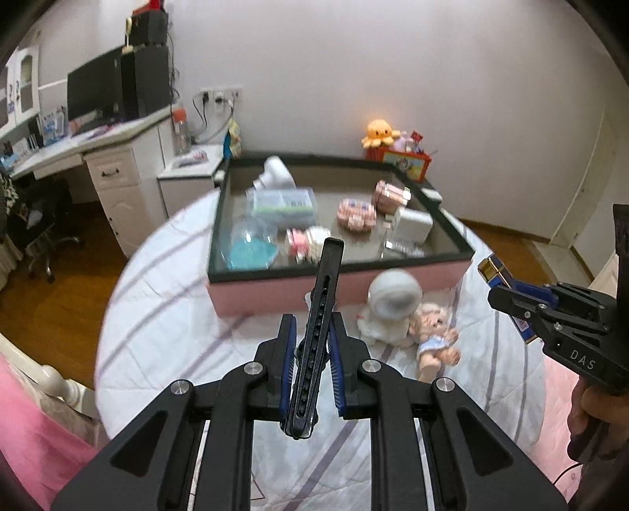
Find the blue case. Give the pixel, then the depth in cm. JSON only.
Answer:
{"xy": [496, 271], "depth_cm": 14.6}

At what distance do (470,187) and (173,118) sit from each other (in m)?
2.012

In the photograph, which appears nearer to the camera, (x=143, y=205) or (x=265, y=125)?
(x=143, y=205)

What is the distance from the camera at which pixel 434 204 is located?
294 millimetres

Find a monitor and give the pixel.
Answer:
[94,94]

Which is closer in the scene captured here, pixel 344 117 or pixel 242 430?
pixel 242 430

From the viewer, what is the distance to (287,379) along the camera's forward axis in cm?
7.6

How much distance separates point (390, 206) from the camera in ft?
1.081

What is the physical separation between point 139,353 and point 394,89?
1.490m

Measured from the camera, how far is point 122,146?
0.676 meters

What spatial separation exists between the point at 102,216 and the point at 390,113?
2143 mm

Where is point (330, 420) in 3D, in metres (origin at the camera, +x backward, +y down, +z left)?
(-0.153, 0.122, -0.017)

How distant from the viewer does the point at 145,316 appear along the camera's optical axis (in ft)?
0.631

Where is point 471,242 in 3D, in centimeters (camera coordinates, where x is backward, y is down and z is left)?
(-33.8, -2.7, -27.2)

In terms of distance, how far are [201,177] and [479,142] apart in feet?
5.718

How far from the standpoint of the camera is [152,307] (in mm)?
201

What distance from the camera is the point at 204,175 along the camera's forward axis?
98.9cm

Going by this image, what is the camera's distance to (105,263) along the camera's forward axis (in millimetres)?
1066

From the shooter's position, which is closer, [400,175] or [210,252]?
[210,252]

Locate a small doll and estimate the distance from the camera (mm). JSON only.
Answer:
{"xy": [434, 334], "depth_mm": 186}
